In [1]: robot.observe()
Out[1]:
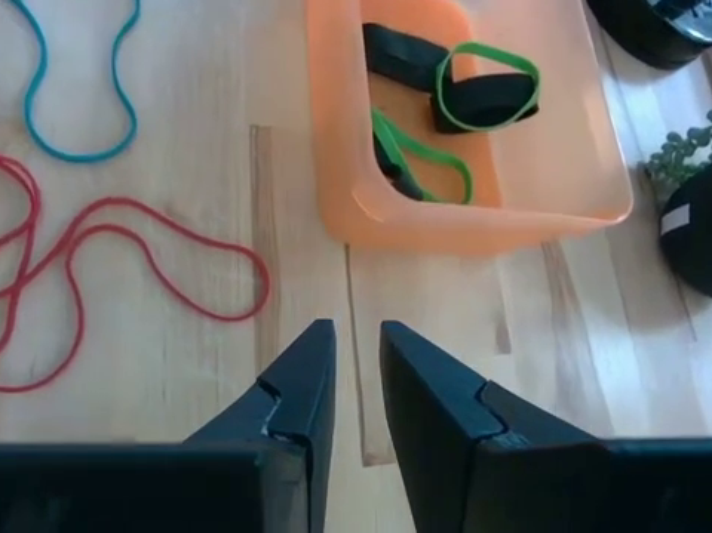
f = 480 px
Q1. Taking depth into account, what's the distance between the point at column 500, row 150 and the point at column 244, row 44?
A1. about 15.1 cm

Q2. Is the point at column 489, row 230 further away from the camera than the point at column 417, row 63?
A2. nope

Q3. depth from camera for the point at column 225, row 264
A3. about 20.0 cm

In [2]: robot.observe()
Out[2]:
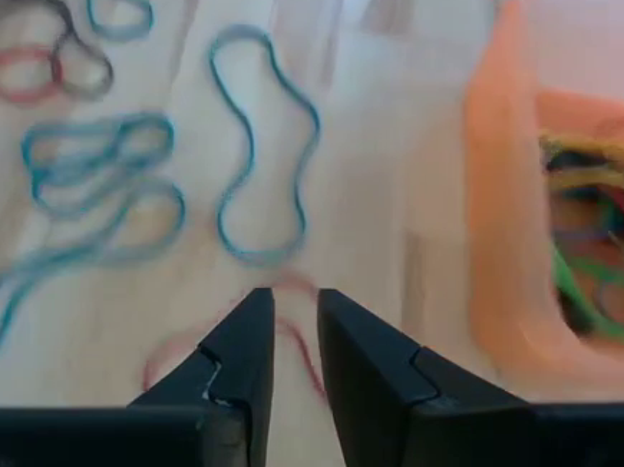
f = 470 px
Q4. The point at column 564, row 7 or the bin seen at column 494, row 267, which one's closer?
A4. the bin seen at column 494, row 267

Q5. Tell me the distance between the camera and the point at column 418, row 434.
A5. about 6.1 cm

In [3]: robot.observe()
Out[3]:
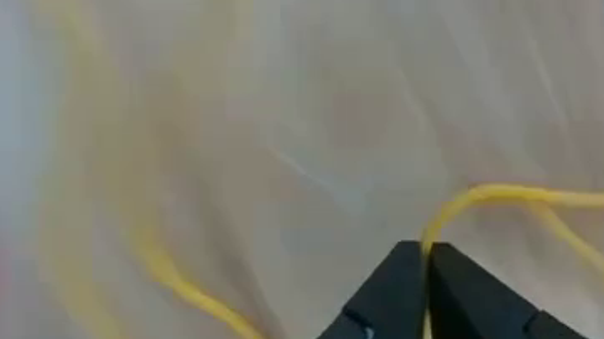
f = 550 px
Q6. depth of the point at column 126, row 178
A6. about 12.1 cm

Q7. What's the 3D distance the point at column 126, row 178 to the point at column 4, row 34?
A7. about 3.7 cm

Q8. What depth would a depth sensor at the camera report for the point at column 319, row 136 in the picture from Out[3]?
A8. about 11.5 cm

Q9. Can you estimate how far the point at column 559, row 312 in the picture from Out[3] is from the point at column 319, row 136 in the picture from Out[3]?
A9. about 6.6 cm

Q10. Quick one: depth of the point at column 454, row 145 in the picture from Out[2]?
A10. about 26.3 cm

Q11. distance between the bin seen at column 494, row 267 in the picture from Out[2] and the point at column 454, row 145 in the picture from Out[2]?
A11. about 8.1 cm

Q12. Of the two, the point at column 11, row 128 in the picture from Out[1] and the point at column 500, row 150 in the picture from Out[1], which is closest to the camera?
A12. the point at column 11, row 128 in the picture from Out[1]

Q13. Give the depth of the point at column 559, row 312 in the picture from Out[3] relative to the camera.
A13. about 11.5 cm

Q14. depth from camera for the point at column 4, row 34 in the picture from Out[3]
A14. about 11.9 cm

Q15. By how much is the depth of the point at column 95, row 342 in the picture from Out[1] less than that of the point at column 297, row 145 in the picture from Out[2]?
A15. 7.4 cm

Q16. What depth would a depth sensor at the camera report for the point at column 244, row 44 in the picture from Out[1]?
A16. about 23.5 cm

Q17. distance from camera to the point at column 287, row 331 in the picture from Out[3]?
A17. about 12.2 cm

